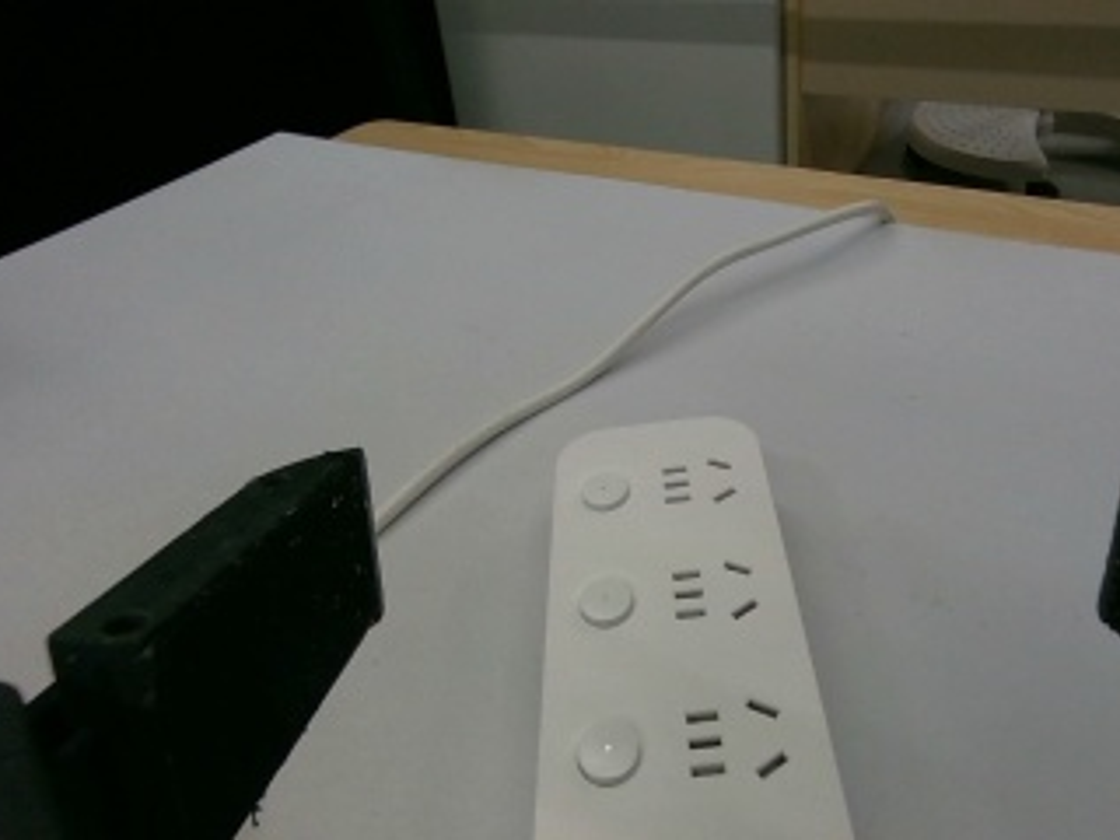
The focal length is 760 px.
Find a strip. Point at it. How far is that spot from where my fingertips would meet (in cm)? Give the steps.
Where the fingertips would meet: pixel (720, 463), depth ≈ 11.2 cm
Strip: pixel (691, 645), depth ≈ 19.1 cm
Ahead = object depth - fingertip depth = 19.1 - 11.2 = 7.9 cm
Right of the fingertips ≈ -0.1 cm
Down from the fingertips ≈ 5.0 cm
Straight-line distance = √(ahead² + right² + down²) = √(7.9² + (-0.1)² + 5.0²) = 9.3 cm
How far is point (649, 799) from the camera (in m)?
0.163
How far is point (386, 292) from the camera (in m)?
0.415
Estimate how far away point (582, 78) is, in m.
1.648
